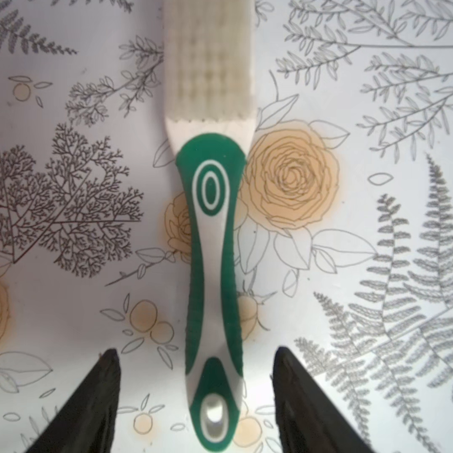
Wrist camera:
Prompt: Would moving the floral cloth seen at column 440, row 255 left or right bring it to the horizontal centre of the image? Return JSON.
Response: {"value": "left"}

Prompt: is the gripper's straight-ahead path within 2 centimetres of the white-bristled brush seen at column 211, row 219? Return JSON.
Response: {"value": false}

